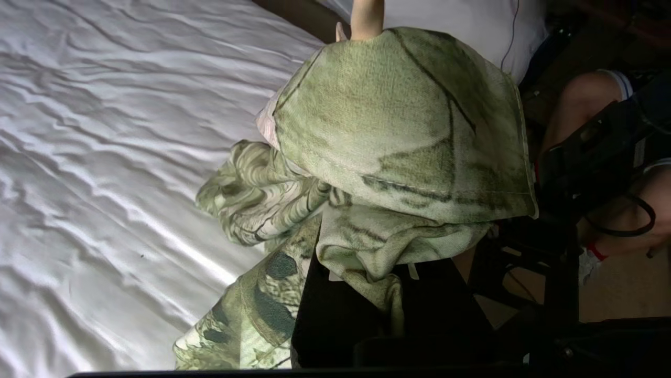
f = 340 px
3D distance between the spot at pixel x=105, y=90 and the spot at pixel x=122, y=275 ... 0.330 metres
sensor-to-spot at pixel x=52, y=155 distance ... 0.474 metres
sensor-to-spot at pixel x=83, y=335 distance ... 0.365 metres
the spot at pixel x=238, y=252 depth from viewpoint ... 0.439 metres
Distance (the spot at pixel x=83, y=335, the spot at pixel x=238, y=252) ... 0.184 metres
